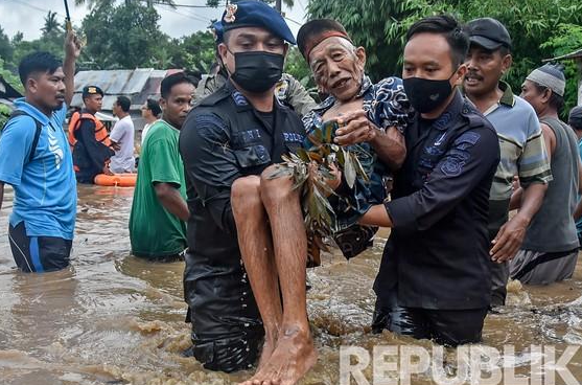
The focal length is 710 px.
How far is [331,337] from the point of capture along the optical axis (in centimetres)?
388

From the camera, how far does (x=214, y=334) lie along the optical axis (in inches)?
134

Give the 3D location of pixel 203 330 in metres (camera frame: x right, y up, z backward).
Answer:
(-0.42, -0.66, -3.43)

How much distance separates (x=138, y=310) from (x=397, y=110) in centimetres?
256

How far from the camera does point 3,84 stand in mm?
37784

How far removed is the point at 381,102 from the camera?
340 cm

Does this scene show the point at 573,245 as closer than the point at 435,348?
No

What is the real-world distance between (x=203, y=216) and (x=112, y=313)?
1857 millimetres

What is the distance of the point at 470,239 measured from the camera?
3.35m

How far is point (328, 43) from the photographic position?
3.45 metres

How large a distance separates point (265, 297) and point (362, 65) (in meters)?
1.27

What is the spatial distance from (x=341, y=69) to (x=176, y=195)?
8.48 ft

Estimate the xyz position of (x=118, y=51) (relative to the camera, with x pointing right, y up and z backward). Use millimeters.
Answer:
(-11670, 9522, -49141)

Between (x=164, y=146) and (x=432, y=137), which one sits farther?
(x=164, y=146)

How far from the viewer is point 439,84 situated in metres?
3.21

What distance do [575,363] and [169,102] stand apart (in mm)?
3917

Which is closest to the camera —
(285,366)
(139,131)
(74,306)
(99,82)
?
(285,366)

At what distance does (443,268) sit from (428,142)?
0.60 metres

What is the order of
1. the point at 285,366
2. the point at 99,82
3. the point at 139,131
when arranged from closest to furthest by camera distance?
the point at 285,366, the point at 139,131, the point at 99,82

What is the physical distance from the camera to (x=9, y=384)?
335cm

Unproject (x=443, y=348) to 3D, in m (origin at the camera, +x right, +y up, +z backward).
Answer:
(0.74, -0.76, -3.38)

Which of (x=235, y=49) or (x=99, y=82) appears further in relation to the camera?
(x=99, y=82)

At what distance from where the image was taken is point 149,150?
226 inches
